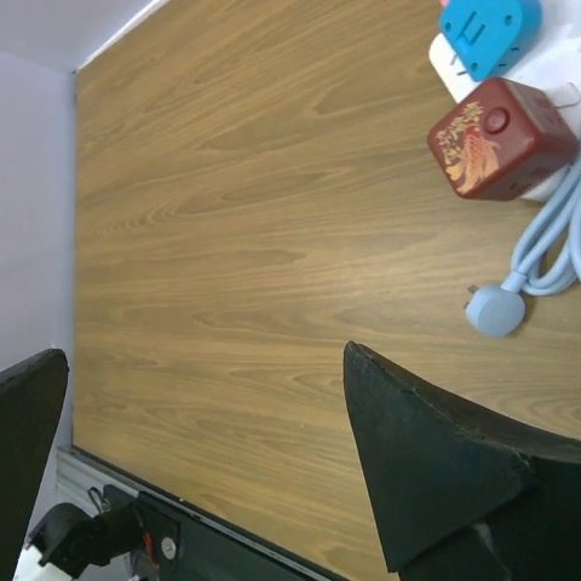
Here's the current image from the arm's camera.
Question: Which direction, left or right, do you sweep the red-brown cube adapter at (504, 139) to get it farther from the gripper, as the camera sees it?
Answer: right

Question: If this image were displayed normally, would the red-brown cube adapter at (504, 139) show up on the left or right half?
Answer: right

